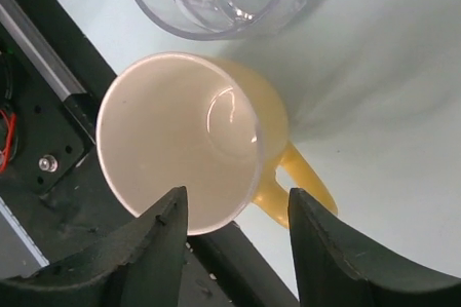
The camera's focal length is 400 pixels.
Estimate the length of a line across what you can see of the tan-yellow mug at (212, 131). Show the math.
True size ~ 7.2 cm
Edges: (205, 57), (221, 227)
Size in pixels = sqrt((221 - 205)**2 + (227 - 57)**2) = 171 px
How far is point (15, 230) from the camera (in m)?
0.347
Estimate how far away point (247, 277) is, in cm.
29.4
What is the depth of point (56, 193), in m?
0.323
